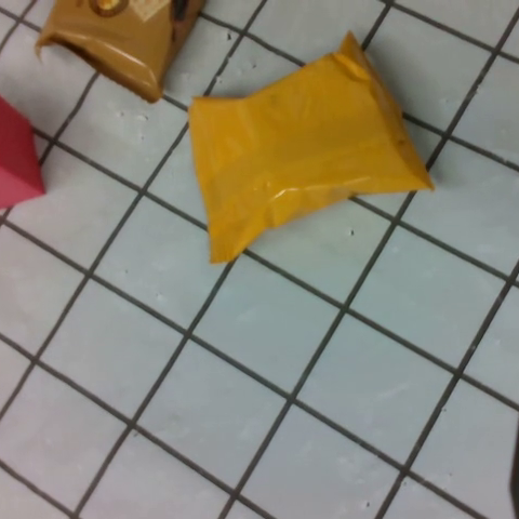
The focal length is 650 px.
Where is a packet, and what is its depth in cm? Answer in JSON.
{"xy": [129, 38], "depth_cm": 27.1}
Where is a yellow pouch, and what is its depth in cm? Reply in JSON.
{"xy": [317, 140], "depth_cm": 24.1}
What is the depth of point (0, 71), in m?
0.295
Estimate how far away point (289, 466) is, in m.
0.243
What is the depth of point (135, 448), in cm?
25.2
